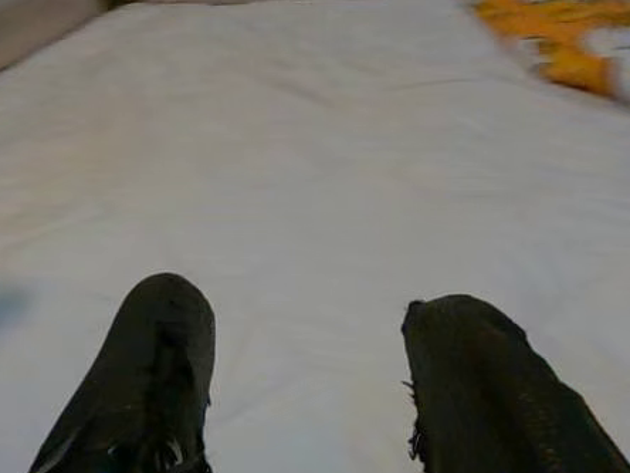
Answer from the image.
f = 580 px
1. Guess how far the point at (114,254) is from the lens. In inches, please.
16.6 inches
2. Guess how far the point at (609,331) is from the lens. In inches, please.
14.2 inches
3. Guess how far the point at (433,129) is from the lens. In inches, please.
24.1 inches
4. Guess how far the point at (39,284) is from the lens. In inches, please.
15.3 inches
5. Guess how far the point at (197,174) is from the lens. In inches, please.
21.0 inches
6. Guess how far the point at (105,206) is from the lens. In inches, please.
19.0 inches
